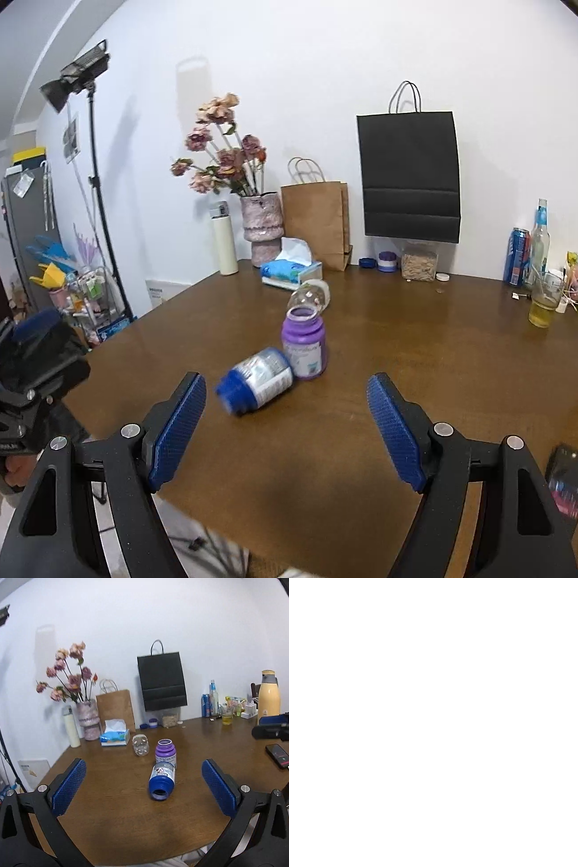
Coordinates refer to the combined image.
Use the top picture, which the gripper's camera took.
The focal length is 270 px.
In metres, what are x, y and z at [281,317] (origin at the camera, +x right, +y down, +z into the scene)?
(-0.016, 0.061, 0.576)

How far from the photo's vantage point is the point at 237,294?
2.340ft

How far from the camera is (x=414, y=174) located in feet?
1.837

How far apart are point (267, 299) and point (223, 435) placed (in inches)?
15.82

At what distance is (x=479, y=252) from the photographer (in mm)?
657

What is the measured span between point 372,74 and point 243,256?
2.607 ft

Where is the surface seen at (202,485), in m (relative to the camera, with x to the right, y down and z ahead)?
(-0.095, 0.215, 0.233)

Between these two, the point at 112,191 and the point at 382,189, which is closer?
the point at 382,189

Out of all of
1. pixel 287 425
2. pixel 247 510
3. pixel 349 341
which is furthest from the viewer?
pixel 349 341

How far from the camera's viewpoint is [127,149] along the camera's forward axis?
3.687ft

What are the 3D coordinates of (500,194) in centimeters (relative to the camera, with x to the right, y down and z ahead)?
(59.2, -27.3, 56.1)

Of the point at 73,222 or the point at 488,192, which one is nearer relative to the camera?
the point at 488,192

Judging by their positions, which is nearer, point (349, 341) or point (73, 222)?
point (349, 341)

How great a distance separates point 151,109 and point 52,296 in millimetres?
2014

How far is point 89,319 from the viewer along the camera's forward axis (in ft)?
5.198

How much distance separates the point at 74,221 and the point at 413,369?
8.171ft

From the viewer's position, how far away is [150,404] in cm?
35.4

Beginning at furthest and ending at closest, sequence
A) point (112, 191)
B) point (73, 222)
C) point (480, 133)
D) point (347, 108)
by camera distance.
point (73, 222) → point (112, 191) → point (347, 108) → point (480, 133)

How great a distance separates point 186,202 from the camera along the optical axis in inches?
42.72

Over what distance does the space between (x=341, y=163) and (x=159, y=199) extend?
88.2 cm

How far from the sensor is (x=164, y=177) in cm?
108.9

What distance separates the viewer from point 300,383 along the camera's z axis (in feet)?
1.258

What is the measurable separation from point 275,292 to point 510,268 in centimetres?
68.3
